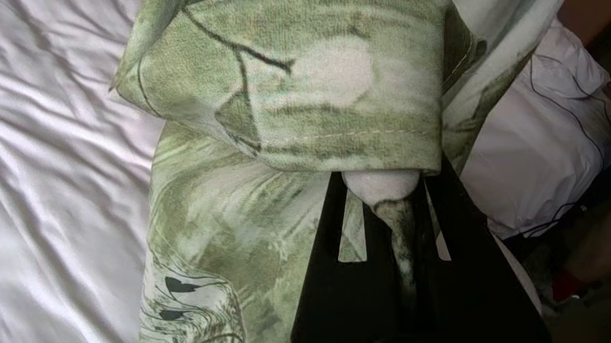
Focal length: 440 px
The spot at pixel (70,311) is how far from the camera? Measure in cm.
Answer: 39.2
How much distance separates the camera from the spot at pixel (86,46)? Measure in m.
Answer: 0.592
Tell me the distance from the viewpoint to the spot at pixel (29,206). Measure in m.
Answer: 0.434
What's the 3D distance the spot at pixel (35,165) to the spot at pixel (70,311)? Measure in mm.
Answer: 159
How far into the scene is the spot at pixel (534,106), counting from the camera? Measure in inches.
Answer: 45.2
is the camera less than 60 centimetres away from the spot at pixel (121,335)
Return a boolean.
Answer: true
